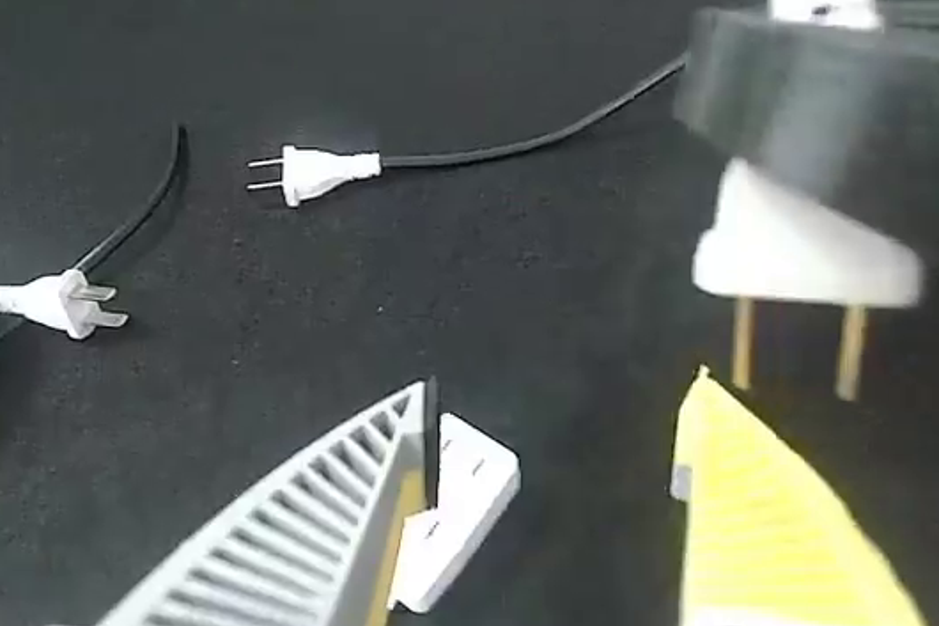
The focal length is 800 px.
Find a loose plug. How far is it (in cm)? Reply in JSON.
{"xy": [325, 174], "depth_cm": 29.1}
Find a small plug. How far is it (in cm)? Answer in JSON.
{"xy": [69, 302], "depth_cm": 24.5}
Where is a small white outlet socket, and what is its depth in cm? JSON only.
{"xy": [456, 509], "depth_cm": 20.3}
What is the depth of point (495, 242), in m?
0.281
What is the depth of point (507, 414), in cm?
23.8
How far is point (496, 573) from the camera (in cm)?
20.8
